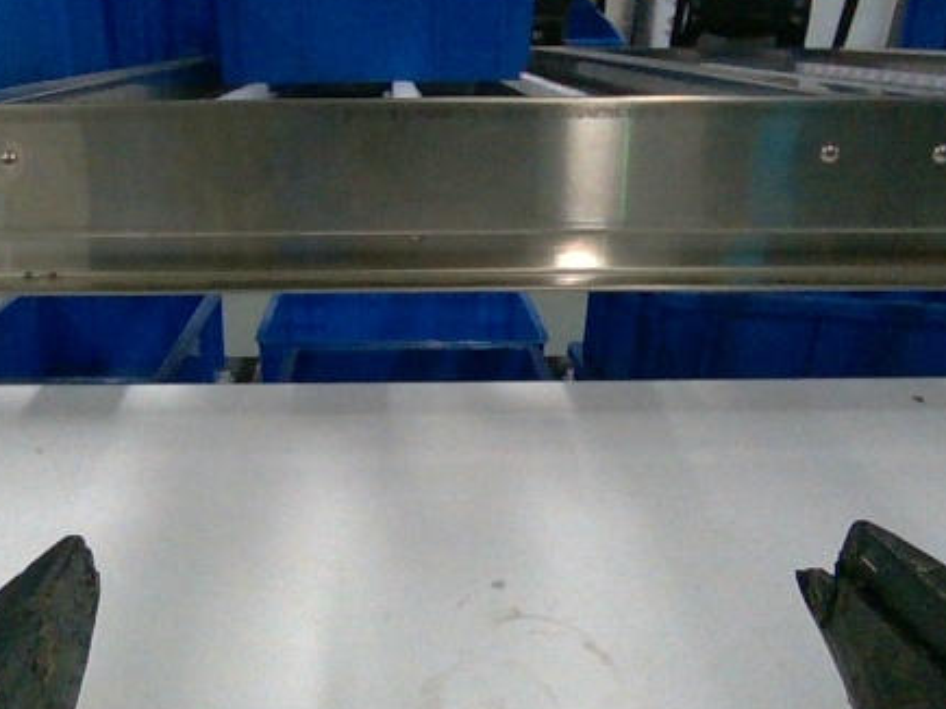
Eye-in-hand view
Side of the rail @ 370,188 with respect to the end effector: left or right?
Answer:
Left.
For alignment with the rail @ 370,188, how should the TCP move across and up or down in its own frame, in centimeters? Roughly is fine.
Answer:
2 cm left, 8 cm down.
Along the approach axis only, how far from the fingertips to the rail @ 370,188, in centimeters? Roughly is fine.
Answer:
~36 cm.
